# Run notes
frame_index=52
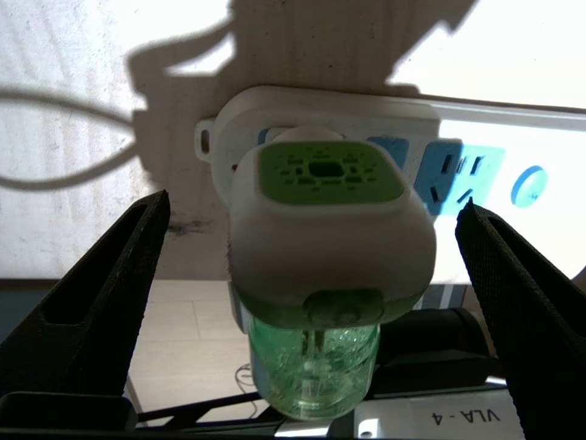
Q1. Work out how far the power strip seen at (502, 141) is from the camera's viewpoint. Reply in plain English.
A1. Roughly 160 millimeters.

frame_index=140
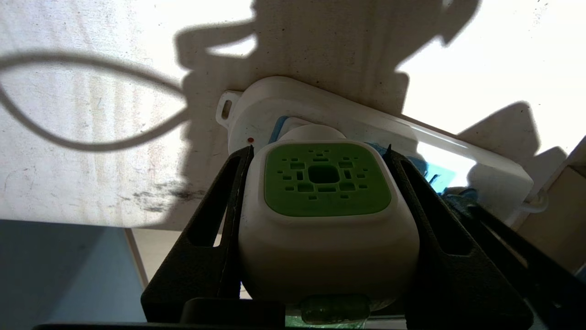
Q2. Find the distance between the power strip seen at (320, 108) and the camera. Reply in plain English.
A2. The power strip seen at (320, 108) sits about 128 millimeters away.

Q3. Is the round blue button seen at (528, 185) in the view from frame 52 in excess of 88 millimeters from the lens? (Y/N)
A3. Y

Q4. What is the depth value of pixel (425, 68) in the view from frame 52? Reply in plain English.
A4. It's about 170 millimeters away.

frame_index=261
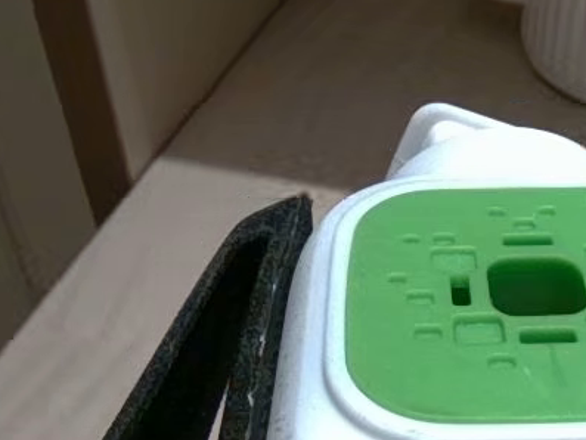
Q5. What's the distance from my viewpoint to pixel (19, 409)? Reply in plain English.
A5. About 236 millimeters.

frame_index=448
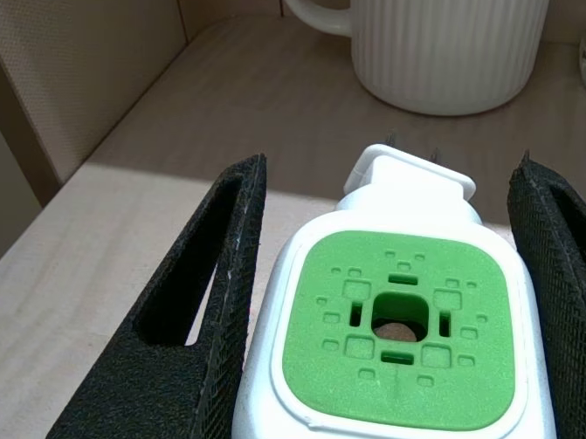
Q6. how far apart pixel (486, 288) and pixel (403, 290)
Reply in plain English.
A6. Somewhere around 13 millimeters.

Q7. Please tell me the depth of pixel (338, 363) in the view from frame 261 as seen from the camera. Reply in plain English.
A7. Estimated at 77 millimeters.

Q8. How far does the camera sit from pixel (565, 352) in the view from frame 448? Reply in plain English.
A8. That's 81 millimeters.

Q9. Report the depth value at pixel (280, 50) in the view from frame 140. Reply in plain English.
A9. Close to 143 millimeters.

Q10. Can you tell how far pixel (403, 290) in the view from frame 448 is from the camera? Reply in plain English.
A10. Looks like 88 millimeters.

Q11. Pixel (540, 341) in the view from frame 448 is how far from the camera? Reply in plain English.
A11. About 86 millimeters from the camera.

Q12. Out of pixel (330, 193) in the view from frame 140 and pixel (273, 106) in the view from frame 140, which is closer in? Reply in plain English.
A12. Going with pixel (330, 193) in the view from frame 140.

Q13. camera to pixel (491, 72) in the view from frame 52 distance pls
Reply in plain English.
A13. Around 173 millimeters.

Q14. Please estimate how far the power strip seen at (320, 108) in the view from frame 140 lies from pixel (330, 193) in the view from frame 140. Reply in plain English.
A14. That's roughly 58 millimeters.

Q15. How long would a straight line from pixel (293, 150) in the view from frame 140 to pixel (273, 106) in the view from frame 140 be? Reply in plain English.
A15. Somewhere around 39 millimeters.

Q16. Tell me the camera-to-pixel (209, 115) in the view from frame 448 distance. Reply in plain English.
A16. Estimated at 270 millimeters.

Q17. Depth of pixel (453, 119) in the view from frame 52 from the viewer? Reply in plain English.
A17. Close to 155 millimeters.

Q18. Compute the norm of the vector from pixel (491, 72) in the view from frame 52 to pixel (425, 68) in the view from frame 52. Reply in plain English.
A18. It comes to 30 millimeters.

